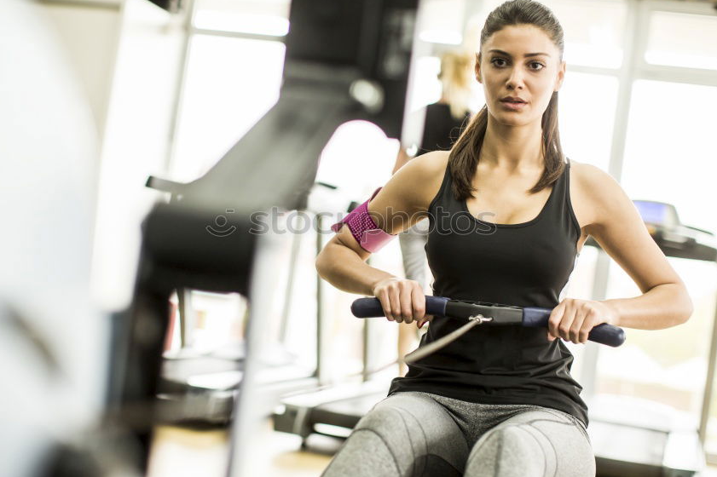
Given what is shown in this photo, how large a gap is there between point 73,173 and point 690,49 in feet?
15.5

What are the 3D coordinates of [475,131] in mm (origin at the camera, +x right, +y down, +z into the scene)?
(197, -181, 1283)

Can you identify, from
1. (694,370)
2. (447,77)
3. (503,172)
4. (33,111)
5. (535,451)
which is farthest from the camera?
(694,370)

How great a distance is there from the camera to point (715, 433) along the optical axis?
14.0 feet

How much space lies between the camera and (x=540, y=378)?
1.10 metres

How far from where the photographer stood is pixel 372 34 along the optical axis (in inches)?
30.2

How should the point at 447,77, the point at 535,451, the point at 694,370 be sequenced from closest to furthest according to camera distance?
the point at 535,451 < the point at 447,77 < the point at 694,370

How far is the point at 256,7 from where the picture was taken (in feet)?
16.2

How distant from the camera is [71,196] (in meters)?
0.57

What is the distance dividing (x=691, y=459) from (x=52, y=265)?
284cm

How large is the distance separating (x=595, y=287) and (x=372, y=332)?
1.43m

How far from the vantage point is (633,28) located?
4580 millimetres

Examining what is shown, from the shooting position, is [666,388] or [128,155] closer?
[128,155]

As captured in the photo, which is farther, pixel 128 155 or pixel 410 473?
pixel 128 155

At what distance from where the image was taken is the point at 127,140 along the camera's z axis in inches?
137

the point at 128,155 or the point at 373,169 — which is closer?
the point at 128,155

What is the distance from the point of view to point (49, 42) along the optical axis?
54 centimetres

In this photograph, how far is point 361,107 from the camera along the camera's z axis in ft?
2.45

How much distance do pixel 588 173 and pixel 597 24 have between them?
3847 mm

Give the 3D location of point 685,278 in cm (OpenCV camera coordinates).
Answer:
(174, 21, 406)

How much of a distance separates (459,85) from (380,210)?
1.70 meters

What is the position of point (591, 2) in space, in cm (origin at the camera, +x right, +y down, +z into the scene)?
(143, -146, 466)

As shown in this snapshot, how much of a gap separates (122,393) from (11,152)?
1.09 ft
